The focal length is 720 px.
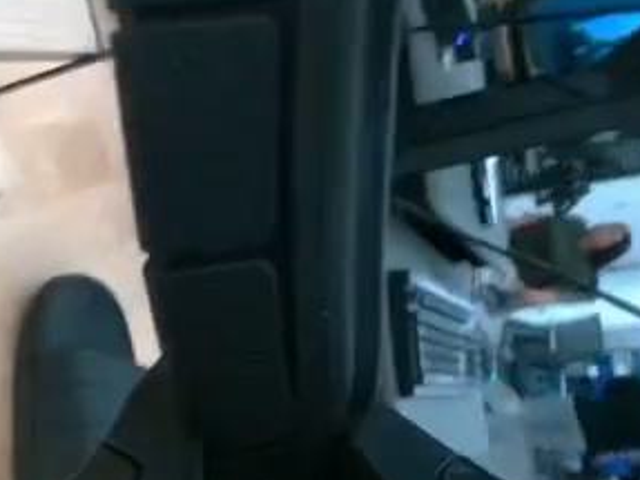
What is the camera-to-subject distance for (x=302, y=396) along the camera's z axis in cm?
7.7

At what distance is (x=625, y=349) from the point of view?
439.9 cm

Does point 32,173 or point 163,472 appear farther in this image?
point 32,173

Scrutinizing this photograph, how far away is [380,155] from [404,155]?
47.0 cm

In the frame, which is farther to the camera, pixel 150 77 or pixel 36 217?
pixel 36 217

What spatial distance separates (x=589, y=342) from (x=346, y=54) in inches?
184.62

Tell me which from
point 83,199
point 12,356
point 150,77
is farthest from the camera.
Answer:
point 83,199

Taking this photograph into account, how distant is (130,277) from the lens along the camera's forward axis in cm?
53.1

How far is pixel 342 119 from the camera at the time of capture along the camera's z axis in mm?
68

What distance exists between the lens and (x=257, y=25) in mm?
63

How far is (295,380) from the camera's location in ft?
0.248

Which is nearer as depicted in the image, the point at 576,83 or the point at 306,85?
the point at 306,85

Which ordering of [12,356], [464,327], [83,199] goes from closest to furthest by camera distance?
[12,356] < [83,199] < [464,327]

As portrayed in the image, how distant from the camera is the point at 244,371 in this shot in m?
0.074

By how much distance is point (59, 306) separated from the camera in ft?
1.368

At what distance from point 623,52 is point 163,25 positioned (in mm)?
475

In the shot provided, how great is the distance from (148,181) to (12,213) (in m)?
0.397

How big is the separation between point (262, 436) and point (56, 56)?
235mm

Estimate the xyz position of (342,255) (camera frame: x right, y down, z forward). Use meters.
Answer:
(0.002, 0.002, 0.073)

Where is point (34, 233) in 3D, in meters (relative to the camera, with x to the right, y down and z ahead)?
(-0.181, -0.005, 0.438)

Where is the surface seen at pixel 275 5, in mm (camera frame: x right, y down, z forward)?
(-4, -20, 63)

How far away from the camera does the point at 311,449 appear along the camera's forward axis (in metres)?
0.079

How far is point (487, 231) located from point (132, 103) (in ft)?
3.906
